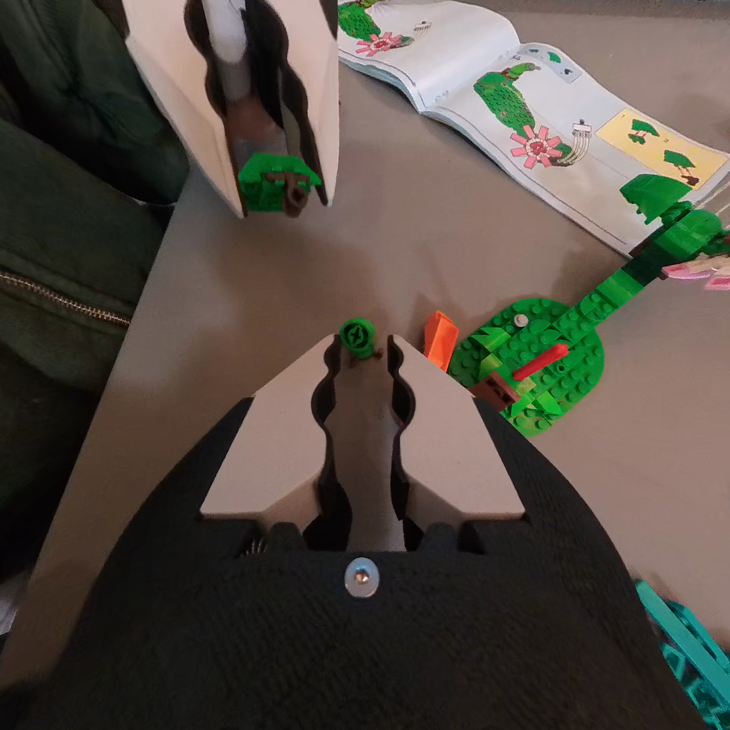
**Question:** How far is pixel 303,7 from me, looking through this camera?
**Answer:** 4.7 inches

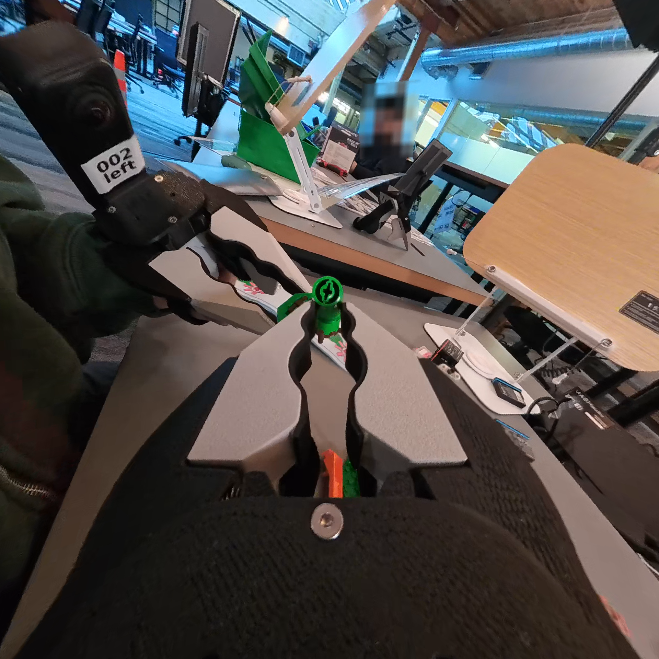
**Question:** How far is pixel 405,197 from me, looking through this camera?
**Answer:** 66.9 inches

